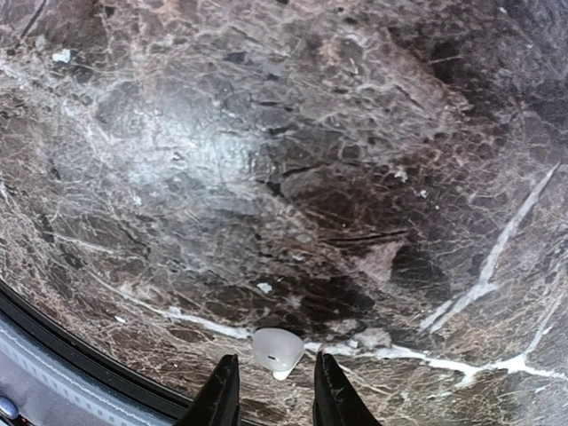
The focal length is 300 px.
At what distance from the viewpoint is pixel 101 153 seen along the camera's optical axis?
0.080 metres

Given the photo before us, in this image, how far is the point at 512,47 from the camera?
5.2 centimetres

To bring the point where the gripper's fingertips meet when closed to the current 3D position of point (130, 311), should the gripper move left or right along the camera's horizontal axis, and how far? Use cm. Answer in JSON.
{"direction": "left", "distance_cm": 6.0}

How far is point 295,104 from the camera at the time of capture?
2.67 inches

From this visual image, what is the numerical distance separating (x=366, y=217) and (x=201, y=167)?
0.046 meters

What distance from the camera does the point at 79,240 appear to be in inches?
3.84

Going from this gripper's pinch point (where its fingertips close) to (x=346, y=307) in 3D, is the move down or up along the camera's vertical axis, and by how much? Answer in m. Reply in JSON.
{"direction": "up", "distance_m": 0.022}

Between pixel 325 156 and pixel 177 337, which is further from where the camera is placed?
pixel 177 337

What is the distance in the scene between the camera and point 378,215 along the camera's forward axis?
0.255ft

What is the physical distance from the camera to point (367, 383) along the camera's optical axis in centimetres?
11.4

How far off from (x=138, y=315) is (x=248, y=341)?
0.046 metres

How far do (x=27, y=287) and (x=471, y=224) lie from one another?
197mm

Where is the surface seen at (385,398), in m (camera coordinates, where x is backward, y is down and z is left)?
(-0.120, 0.088, -0.052)

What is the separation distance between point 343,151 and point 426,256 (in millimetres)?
41

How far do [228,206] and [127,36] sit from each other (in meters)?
0.054

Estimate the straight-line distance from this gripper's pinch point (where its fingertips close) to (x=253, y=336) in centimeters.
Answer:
1.7

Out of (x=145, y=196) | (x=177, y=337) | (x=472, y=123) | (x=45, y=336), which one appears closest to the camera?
(x=472, y=123)

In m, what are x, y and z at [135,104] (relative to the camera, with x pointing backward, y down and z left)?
(-0.072, -0.029, 0.037)

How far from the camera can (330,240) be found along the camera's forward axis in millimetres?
83

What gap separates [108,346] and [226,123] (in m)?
0.129

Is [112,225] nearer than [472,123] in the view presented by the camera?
No

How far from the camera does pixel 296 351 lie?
9.5 cm

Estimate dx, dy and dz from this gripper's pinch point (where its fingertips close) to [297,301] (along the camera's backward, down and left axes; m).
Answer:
(-0.002, -0.024, -0.007)

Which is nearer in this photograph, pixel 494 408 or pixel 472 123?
pixel 472 123

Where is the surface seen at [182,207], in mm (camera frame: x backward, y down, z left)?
(-85, -2, 27)

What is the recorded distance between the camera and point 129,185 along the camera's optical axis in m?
0.084

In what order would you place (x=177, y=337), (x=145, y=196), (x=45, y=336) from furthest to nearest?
(x=45, y=336) > (x=177, y=337) > (x=145, y=196)
